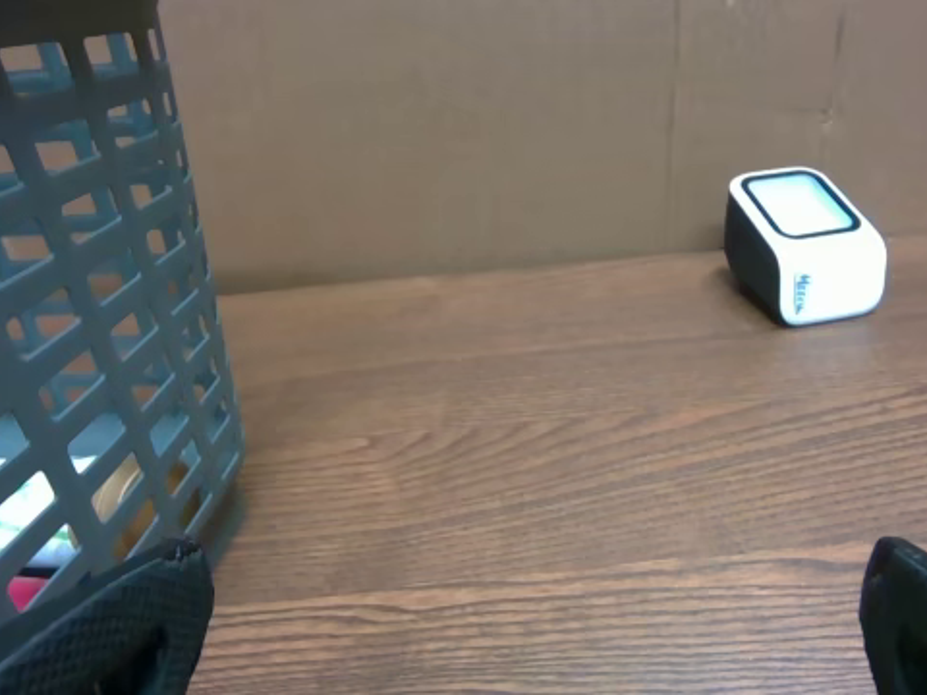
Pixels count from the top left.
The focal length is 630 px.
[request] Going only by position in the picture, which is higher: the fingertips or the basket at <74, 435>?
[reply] The basket at <74, 435>
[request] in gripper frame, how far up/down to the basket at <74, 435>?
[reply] 0.044 meters down
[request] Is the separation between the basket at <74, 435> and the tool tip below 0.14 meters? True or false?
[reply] False
